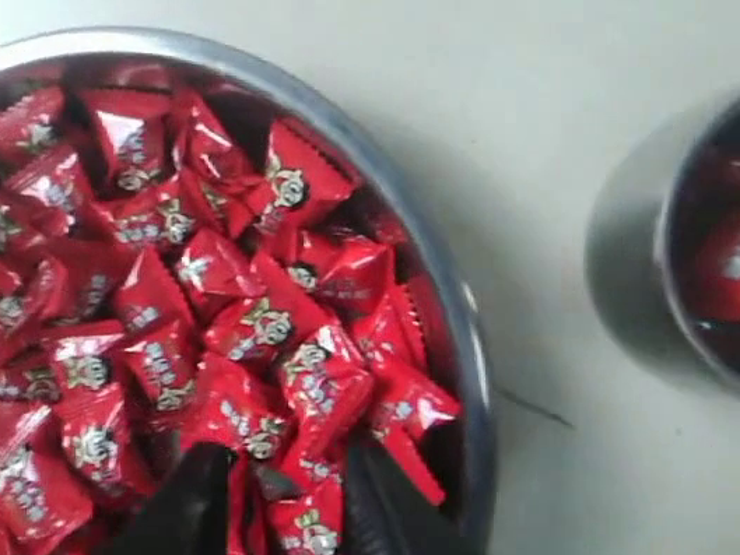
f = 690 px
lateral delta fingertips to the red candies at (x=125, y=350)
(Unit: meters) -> 0.050 m left.
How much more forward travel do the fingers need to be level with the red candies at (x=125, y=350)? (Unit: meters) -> Approximately 0.096 m.
